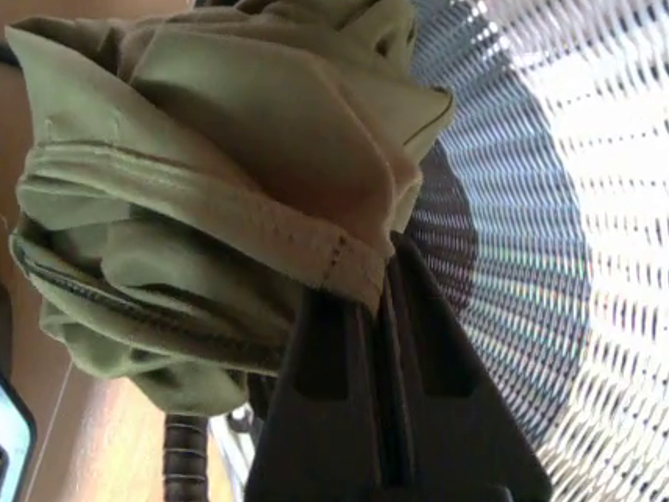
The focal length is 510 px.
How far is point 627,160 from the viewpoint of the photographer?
0.352 meters

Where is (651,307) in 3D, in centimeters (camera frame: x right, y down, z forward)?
(23.3, 4.2, 37.2)

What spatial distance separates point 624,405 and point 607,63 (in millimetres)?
264

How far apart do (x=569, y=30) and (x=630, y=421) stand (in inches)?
11.76

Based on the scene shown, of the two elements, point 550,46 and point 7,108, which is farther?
point 7,108

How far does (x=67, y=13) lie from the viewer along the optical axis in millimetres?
521

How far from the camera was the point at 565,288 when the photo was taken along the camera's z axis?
449 millimetres

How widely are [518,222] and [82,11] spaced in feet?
1.609

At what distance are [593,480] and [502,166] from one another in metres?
0.279

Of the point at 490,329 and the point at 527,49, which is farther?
the point at 490,329

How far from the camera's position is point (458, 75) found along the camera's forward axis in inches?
16.93

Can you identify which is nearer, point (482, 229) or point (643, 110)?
point (643, 110)

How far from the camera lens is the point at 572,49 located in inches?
13.23

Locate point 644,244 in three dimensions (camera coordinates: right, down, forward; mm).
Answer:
(224, -4, 365)

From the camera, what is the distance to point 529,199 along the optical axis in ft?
1.501

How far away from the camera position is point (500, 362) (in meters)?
0.517

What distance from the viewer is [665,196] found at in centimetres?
33.9

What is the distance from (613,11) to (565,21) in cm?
3.2

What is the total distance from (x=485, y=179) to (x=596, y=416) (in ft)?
0.767

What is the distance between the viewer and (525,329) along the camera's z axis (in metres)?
0.496

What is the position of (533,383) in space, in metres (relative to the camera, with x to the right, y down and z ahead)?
(0.190, 0.127, 0.482)
